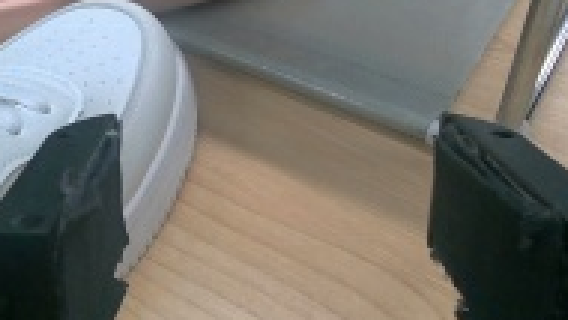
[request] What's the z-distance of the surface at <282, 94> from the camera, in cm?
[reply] Looks like 31.0 cm.
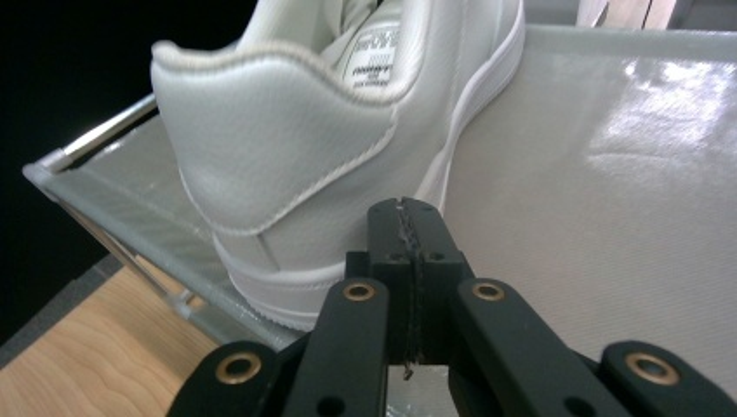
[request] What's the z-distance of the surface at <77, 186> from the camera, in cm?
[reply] Looks like 23.6 cm.
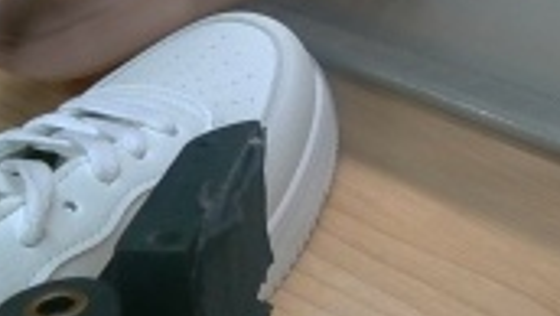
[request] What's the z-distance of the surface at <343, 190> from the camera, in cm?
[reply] Looks like 28.8 cm.
